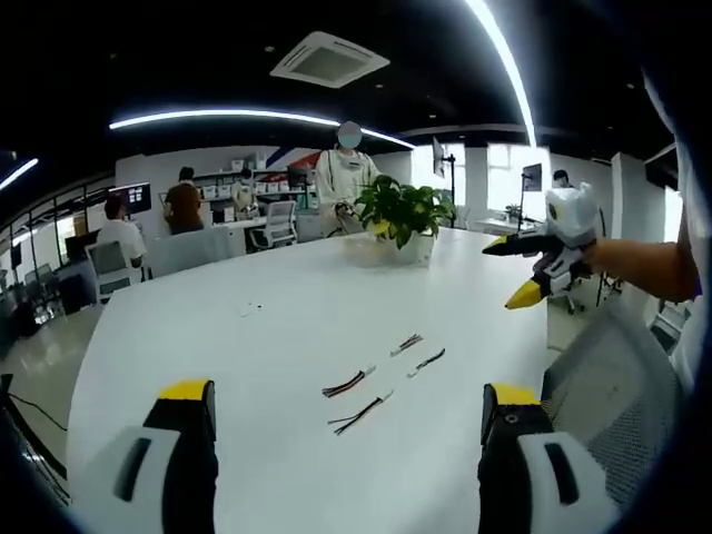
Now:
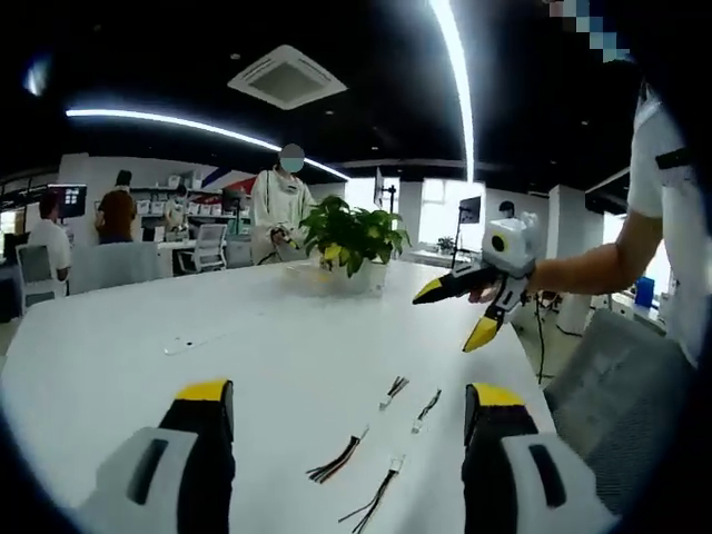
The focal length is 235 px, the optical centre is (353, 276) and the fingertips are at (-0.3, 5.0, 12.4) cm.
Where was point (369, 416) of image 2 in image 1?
[378, 359]
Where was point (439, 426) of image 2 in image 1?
[432, 376]
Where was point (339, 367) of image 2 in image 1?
[371, 324]
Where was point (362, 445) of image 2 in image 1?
[366, 379]
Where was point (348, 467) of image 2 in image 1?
[350, 391]
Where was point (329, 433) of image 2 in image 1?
[346, 368]
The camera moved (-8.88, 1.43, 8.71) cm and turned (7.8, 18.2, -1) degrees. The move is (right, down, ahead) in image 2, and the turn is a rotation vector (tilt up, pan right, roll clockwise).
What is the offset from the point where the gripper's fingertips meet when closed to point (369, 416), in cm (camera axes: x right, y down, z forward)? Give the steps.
Match in image 1: (378, 359)
Lens distortion: significant, but it mostly cancels in the depth
Corrected for the turn = (378, 359) rotated by (-7.8, -18.2, 1) degrees = (300, 399)
Disparity in x = 300 - 369 = -69 px
Pixels from centre = 300 - 353 = -53 px
Depth = (focal length · move right - pixels from centre · move ahead) / disparity = (235 · (-8.88) - (-53) · 8.71) / (-69) = (-2086.8 - (-461.63)) / (-69) = -1625.17 / (-69) = 23.6 cm
Right of the camera ≈ 1.9 cm
Down from the camera ≈ 16.1 cm
From the fingertips = (right, down, depth) - fingertips = (1.9, 16.1, 23.6) - (-0.3, 5.0, 12.4) = (2.2, 11.1, 11.2) cm
Between the fingers? no
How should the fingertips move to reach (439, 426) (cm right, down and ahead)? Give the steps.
Match in image 1: (432, 376)
Lens distortion: too large to triangulate
Depth by eye ≈ 22.1 cm
Right of the camera ≈ 10.2 cm
Down from the camera ≈ 17.6 cm
From the fingertips = (right, down, depth) - fingertips = (10.2, 17.6, 22.1) - (-0.3, 5.0, 12.4) = (10.5, 12.6, 9.7) cm
Between the fingers? no
